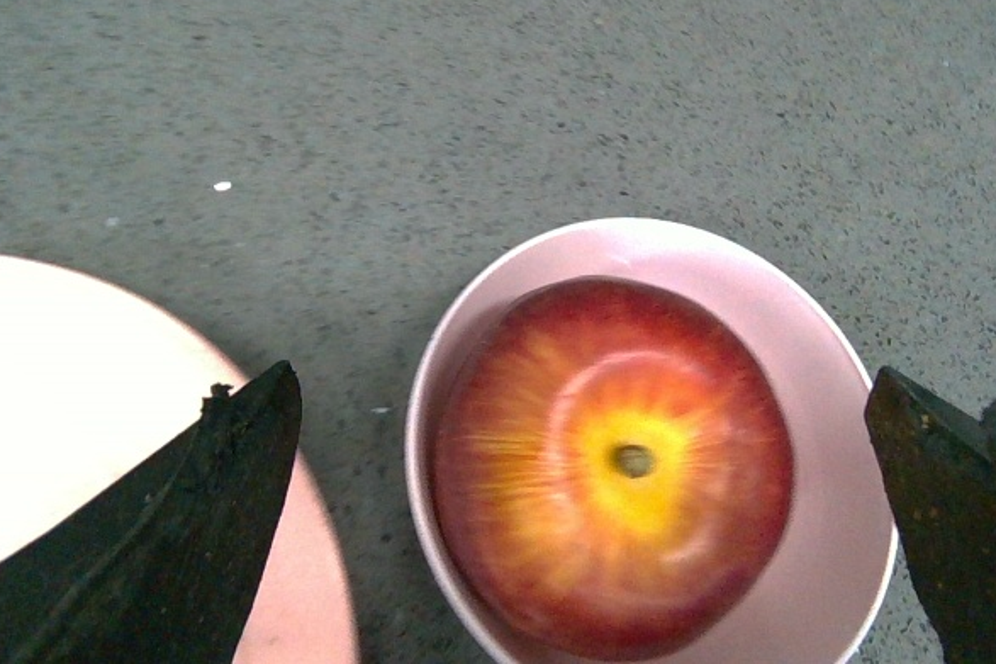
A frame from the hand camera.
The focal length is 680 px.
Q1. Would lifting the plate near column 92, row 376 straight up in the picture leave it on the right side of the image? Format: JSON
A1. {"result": "no"}

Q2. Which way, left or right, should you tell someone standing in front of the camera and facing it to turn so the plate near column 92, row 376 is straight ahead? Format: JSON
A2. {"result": "right"}

